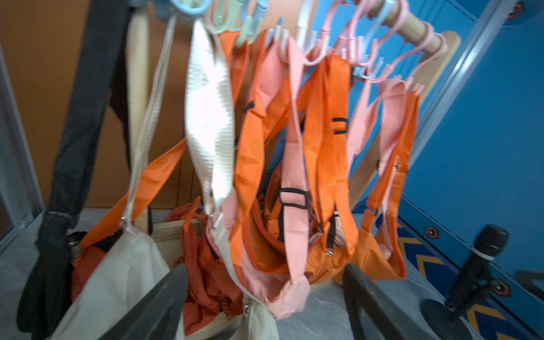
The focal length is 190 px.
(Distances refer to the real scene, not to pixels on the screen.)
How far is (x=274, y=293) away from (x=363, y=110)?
338mm

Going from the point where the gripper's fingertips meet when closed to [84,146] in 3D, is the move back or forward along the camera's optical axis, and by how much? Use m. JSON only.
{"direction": "forward", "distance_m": 0.070}

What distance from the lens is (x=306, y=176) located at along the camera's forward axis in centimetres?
29.4

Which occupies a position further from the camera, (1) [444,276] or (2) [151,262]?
(1) [444,276]

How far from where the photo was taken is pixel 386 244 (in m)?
0.475

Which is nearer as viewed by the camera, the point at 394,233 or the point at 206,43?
the point at 206,43

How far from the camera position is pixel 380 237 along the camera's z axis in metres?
0.481

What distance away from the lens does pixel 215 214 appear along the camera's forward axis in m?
0.225

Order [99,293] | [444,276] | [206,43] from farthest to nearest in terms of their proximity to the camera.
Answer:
[444,276]
[99,293]
[206,43]

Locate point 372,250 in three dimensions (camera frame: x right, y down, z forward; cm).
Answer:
(22.5, 16.6, 40.2)

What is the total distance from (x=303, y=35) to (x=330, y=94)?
0.081 meters

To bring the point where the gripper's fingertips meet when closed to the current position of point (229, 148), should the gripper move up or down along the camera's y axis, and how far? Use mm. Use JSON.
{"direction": "up", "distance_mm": 71}

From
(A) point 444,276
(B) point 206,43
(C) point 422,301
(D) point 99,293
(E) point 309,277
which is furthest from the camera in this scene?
(A) point 444,276

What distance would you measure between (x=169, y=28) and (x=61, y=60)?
39.1 cm

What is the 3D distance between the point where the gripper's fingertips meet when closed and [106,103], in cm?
18.5

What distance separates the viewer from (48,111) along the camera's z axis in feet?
1.339

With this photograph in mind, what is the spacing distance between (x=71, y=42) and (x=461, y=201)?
113.2cm

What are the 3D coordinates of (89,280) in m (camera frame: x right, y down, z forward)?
(-0.204, 0.123, 0.220)

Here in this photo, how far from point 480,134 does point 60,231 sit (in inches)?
39.75

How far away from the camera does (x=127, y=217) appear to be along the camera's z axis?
8.12 inches

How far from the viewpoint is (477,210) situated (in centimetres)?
60.9

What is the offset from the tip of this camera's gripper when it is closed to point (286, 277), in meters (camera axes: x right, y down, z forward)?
(0.037, 0.139, 0.254)

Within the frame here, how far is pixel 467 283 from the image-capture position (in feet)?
1.530

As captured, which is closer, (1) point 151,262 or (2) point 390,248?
(1) point 151,262

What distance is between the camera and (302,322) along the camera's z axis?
0.423m

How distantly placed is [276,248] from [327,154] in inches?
9.24

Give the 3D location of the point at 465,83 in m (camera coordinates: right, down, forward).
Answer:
(0.699, -0.272, 0.666)
